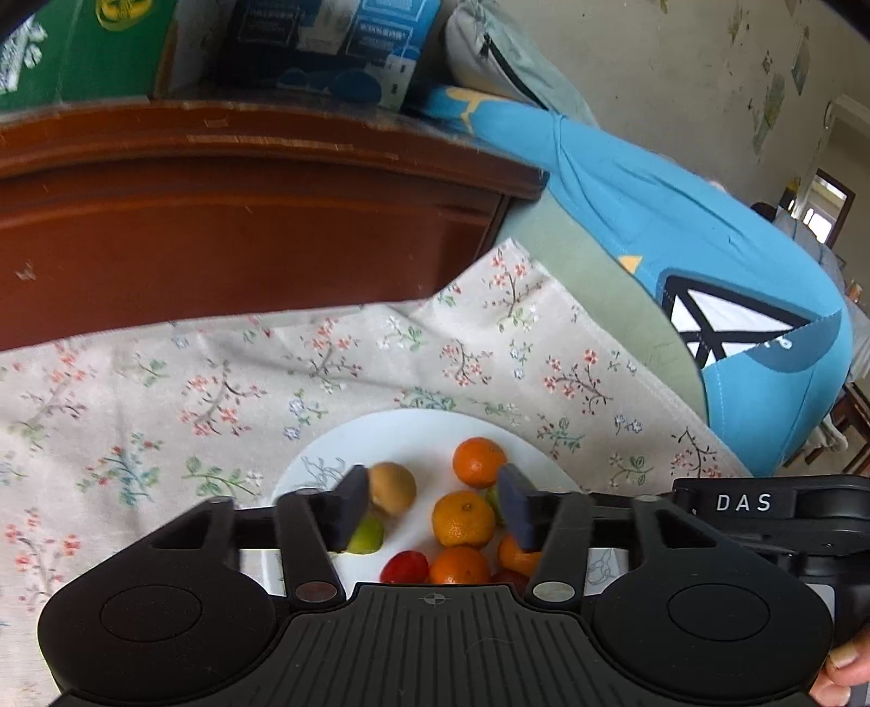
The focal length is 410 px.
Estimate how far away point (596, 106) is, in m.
0.74
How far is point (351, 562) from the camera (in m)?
0.18
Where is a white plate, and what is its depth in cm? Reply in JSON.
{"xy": [421, 440], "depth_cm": 25.6}
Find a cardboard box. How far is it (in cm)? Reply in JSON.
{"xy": [354, 50], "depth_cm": 33.5}
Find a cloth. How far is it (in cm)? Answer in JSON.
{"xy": [122, 428], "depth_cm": 18.4}
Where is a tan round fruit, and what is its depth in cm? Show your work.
Location: (391, 482)
Edge pixels: (392, 462), (394, 516)
Size in pixels = sqrt((394 - 392)^2 + (516 - 462)^2) = 54 px
True size ≈ 2.9 cm
Depth = focal length * true size / size in pixels = 410 * 2.9 / 54 = 22.0 cm
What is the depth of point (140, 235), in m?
0.19
